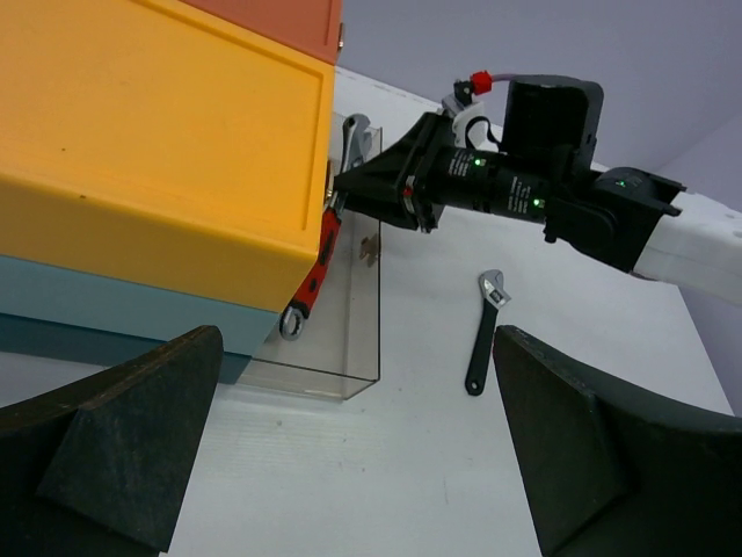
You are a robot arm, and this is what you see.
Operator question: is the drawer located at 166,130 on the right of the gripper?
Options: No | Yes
No
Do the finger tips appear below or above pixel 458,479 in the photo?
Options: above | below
above
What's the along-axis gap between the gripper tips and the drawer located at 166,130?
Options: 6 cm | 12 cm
12 cm
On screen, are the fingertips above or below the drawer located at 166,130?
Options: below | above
below
